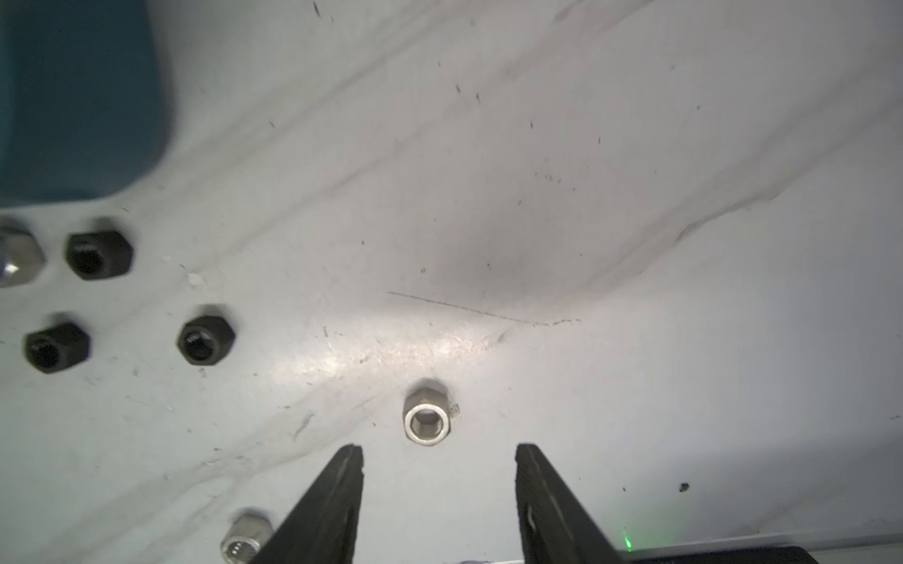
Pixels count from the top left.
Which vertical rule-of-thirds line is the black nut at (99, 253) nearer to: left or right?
left
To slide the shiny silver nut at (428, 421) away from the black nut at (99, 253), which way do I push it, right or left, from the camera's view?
right
